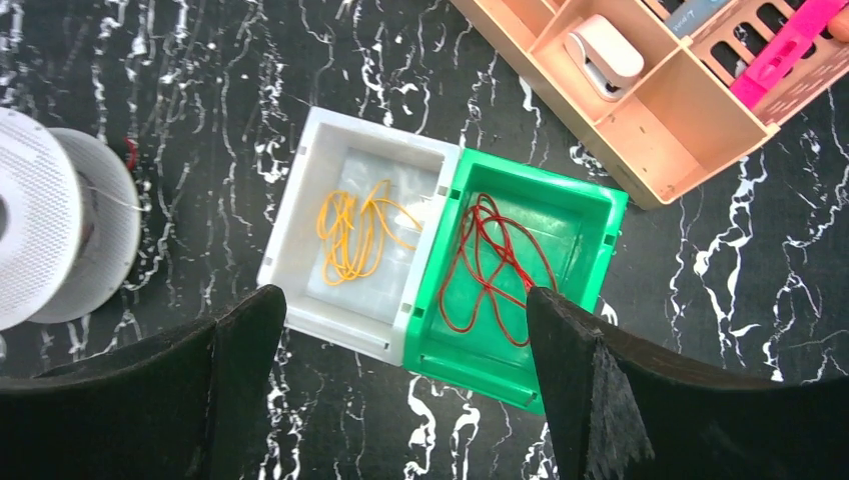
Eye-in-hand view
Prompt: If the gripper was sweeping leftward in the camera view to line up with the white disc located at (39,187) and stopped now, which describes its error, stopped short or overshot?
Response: stopped short

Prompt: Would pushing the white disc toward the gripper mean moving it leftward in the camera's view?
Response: no

